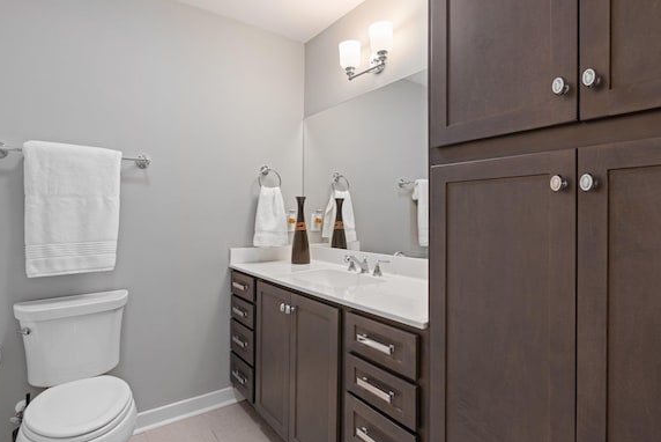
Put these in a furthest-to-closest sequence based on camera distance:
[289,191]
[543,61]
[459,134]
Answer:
[289,191] → [459,134] → [543,61]

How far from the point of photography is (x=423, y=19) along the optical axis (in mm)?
1810

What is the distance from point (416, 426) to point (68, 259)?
1620mm

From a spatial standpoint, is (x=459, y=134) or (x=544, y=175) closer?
(x=544, y=175)

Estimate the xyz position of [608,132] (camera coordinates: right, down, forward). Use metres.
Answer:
(0.56, -0.18, 0.76)

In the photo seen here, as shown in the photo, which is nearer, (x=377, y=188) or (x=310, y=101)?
(x=377, y=188)

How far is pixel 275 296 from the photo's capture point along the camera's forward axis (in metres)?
1.78

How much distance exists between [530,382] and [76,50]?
2.30m

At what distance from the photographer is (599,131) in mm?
775

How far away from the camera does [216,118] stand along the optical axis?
2245 mm

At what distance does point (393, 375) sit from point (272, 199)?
59.2 inches

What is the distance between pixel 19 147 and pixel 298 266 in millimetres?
1518

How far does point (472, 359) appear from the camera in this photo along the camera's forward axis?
98cm

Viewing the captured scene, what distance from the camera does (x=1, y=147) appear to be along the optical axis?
5.24 feet

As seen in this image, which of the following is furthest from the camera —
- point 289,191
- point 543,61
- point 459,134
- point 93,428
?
point 289,191

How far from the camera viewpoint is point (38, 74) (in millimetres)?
1700

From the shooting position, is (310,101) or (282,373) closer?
(282,373)

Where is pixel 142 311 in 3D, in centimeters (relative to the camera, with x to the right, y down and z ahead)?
(-103, 50, 200)

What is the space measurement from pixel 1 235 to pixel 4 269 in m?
0.15

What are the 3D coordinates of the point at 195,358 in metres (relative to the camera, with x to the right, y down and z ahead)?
(-0.80, 0.82, 2.18)

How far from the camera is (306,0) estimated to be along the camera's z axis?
2.12 metres

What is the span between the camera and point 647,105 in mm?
701

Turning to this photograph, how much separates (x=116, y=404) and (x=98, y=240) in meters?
0.76
